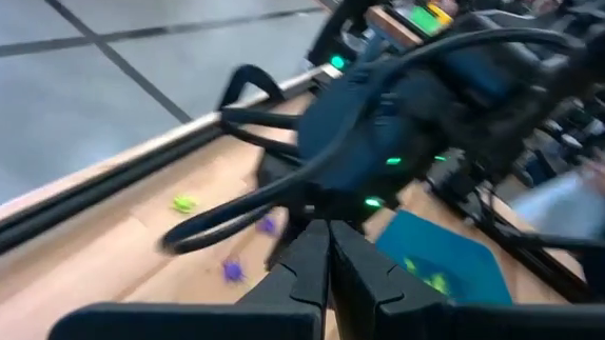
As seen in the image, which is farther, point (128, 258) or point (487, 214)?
point (487, 214)

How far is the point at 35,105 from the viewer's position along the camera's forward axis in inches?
55.99

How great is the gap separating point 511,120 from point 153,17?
8.647ft

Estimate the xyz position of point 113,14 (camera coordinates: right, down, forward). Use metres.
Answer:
(-1.198, -0.987, 2.154)

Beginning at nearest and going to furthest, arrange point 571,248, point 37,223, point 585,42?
point 585,42, point 37,223, point 571,248

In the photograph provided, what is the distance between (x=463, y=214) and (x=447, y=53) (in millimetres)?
527

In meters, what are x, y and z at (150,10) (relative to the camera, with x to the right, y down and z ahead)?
(-1.072, -1.127, 2.402)

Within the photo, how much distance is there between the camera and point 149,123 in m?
1.669

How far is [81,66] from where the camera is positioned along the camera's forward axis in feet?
5.607

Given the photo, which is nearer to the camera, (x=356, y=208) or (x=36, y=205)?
(x=356, y=208)

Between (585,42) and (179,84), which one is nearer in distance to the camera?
(585,42)

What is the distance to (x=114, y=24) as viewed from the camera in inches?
81.97

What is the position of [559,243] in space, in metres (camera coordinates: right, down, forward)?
(0.480, 0.138, 0.632)

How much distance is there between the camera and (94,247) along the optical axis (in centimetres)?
31.6

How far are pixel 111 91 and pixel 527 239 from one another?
1817 millimetres

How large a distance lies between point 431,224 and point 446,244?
52 millimetres

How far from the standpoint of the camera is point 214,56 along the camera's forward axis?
94.64 inches

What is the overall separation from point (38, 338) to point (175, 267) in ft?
0.388

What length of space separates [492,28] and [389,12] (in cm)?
163.3

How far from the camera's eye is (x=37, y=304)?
0.874ft

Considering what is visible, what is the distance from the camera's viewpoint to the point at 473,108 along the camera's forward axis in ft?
0.741

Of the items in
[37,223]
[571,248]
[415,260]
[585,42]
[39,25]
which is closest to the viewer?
[585,42]

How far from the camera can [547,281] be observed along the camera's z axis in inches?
26.18
